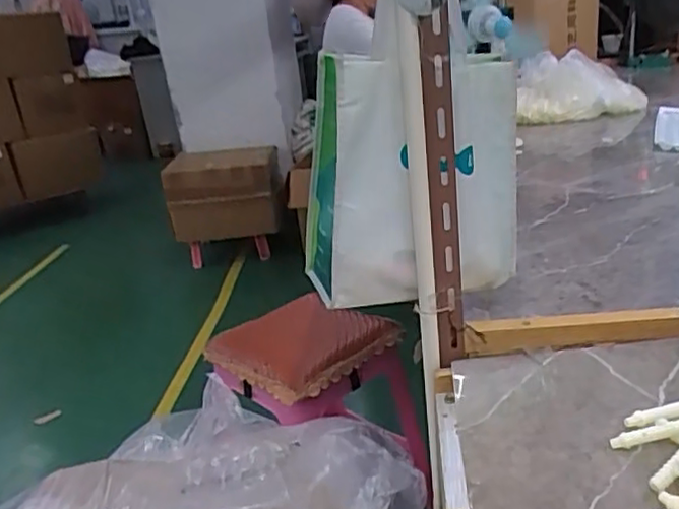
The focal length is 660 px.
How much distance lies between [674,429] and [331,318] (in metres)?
0.82

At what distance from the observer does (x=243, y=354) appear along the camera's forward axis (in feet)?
4.33

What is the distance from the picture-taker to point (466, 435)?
670 mm

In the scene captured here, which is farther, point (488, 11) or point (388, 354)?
point (488, 11)

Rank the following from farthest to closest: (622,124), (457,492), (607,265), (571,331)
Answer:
(622,124), (607,265), (571,331), (457,492)

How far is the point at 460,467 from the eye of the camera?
0.62 metres

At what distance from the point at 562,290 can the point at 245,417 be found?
49.3 cm

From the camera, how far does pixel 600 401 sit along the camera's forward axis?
685 millimetres

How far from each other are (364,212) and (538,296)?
0.31 m

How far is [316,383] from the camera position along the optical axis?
1.18 meters

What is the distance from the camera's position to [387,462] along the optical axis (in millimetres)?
892

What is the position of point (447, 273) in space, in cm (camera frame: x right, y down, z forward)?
(12.2, 2.2, 73.5)

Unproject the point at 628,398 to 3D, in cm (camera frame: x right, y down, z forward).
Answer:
(31.1, 15.5, 67.9)

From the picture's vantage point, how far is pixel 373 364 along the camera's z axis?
126.2 centimetres

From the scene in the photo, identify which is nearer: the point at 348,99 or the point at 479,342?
the point at 348,99

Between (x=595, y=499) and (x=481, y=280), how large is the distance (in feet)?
0.98

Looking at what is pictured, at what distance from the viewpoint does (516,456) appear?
2.083ft

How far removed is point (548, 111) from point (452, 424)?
1.34 metres

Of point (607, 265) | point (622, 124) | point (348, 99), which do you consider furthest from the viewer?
point (622, 124)

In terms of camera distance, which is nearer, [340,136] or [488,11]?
[340,136]

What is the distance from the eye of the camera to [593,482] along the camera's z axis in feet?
1.92

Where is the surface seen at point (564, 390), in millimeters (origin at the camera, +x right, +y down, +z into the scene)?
(249, 151, 707)

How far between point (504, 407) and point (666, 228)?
1.654 feet
